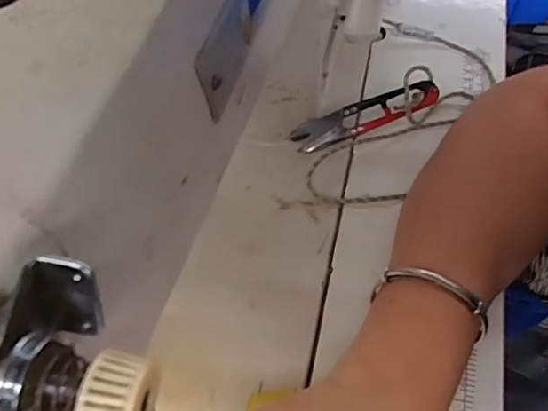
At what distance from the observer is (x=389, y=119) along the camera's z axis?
38.4 cm

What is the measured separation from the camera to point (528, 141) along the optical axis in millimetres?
289

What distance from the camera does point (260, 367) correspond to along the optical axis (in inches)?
11.89

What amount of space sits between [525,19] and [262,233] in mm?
571

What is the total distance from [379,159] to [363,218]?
52 mm

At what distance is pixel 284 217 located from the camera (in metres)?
0.35

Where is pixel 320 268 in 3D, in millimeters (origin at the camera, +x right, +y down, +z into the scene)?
(30, 41, 337)

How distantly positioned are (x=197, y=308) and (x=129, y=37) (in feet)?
0.72

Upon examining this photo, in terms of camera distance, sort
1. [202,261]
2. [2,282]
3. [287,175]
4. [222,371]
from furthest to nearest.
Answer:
[287,175], [202,261], [222,371], [2,282]

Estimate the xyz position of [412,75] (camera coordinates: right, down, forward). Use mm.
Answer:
(98, -92, 375)

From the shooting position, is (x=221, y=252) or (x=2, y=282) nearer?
(x=2, y=282)

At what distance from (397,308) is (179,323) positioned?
0.432 feet

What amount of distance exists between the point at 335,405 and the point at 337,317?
3.80 inches

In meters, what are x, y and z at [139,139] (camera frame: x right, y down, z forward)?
(-0.031, -0.015, 0.128)

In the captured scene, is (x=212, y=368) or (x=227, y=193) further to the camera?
(x=227, y=193)

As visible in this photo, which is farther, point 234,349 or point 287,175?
point 287,175

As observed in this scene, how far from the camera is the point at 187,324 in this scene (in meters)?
0.31

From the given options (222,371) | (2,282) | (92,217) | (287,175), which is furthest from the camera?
(287,175)

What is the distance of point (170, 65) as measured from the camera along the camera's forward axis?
138 mm

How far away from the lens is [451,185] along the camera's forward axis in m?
0.30

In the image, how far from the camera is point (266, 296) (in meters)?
0.33

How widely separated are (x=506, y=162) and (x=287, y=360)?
16.9 centimetres

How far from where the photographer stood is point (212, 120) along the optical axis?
0.16m
